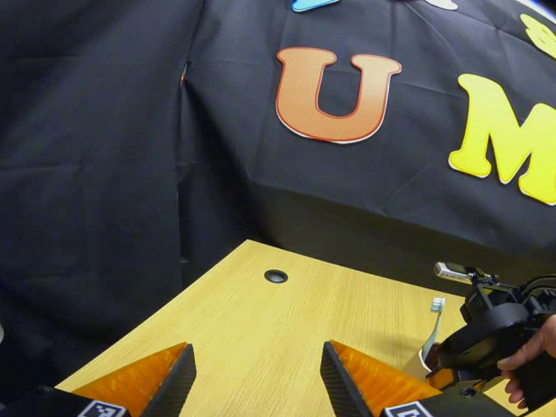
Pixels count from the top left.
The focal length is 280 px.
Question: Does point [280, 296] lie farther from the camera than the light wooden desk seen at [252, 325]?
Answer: yes

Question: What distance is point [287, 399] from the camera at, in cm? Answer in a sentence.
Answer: From where the picture was taken, point [287, 399] is about 25.4cm away.

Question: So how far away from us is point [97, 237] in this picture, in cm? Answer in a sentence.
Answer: From the viewpoint of this photo, point [97, 237] is 53.7cm away.

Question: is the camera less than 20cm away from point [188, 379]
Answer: yes

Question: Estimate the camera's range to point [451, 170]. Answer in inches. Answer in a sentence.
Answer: Measured from the camera, point [451, 170] is 21.0in away.

